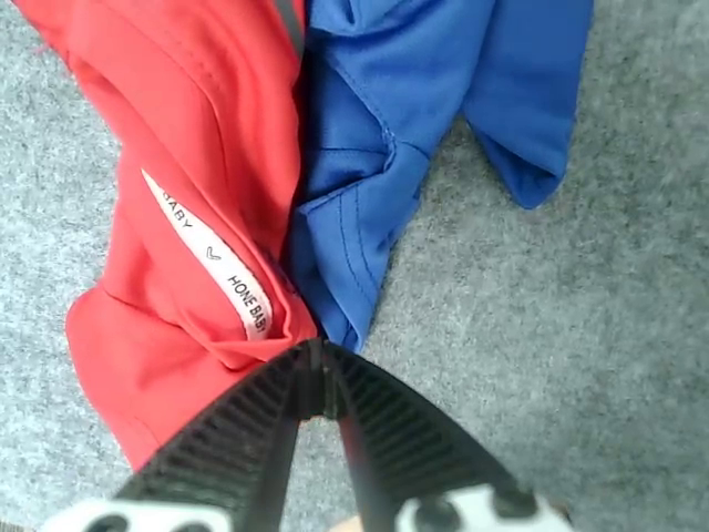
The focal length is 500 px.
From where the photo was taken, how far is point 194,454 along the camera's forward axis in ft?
0.293

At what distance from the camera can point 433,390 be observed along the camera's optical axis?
21.9 cm

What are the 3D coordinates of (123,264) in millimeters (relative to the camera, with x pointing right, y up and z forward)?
(-76, 1, 167)

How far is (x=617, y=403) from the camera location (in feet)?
0.717

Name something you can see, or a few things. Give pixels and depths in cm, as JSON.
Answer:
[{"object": "red shirt", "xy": [178, 187], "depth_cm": 13.2}, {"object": "crumpled blue shirt", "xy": [421, 100], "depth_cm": 15.4}]

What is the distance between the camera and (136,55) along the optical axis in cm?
12.0

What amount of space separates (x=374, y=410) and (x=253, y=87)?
0.279 ft

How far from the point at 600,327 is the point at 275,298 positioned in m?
0.141

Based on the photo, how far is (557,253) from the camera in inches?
8.06

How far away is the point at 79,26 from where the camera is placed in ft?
0.415

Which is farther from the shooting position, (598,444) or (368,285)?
(598,444)

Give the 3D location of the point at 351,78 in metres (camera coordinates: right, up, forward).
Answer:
(0.000, 0.057, 0.151)

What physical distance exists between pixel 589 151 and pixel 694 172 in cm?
4.1

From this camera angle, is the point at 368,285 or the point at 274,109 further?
the point at 368,285

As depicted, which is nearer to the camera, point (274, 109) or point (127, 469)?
point (274, 109)

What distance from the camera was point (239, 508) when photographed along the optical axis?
0.077 meters

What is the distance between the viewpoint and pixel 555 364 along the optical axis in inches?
8.48

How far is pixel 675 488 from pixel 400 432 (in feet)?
0.662
